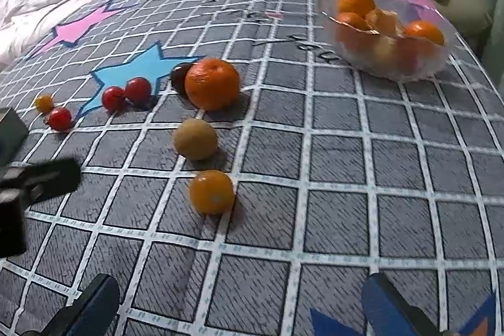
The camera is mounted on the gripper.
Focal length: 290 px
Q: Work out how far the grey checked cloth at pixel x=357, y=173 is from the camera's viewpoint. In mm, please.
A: 157 mm
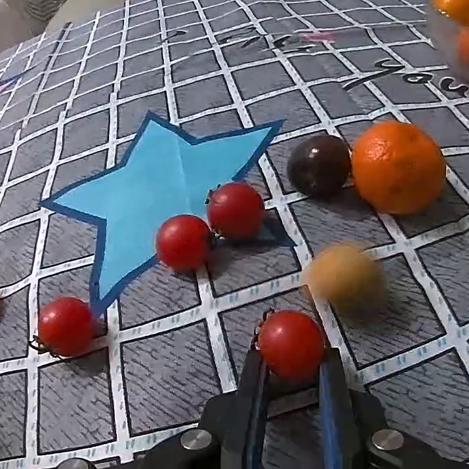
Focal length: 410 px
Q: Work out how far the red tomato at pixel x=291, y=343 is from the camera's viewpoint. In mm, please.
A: 112 mm
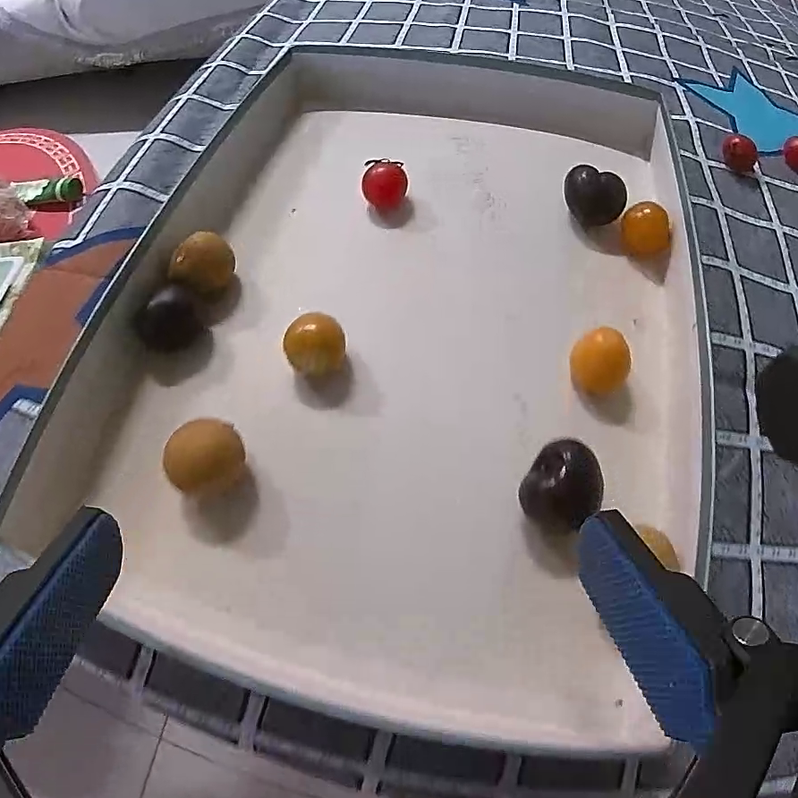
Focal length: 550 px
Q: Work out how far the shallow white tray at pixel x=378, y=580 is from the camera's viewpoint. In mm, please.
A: 158 mm
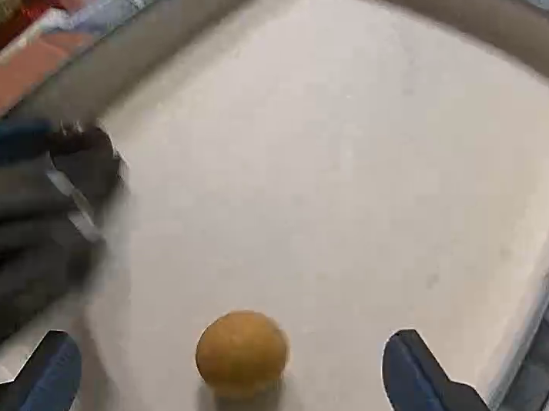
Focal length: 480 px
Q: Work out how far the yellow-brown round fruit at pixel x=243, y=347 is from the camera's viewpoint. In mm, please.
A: 130 mm
